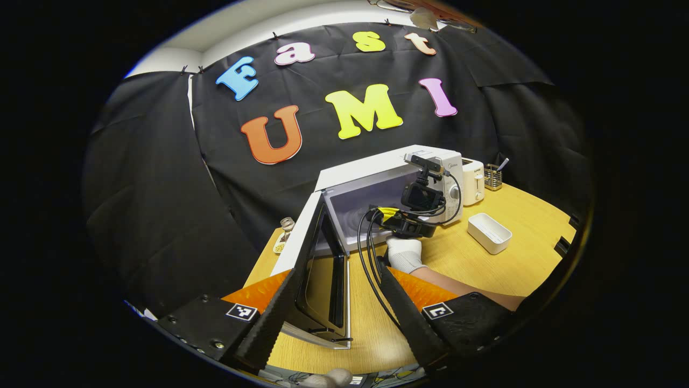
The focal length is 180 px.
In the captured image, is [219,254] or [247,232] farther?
[247,232]

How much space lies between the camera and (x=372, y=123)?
0.760m

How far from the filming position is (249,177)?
74.2 centimetres

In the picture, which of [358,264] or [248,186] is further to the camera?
[248,186]

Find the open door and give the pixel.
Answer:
[317,258]

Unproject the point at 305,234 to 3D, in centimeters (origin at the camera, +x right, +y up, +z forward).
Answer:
(-5.1, -6.0, 23.1)

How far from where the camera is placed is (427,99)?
0.702 meters

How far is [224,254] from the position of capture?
0.661m

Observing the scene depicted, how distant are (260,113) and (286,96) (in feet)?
0.506

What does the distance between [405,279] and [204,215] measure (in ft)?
2.800

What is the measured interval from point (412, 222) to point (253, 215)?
2.555 ft

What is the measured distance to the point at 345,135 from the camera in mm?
764

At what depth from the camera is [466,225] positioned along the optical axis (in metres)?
0.412

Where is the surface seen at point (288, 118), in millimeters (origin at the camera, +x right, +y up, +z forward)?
(-253, 417, 702)

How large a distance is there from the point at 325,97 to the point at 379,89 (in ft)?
0.908

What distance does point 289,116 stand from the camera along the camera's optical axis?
2.295 ft

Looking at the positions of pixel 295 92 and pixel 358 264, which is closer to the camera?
pixel 358 264

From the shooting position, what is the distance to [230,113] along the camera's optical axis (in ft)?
2.085
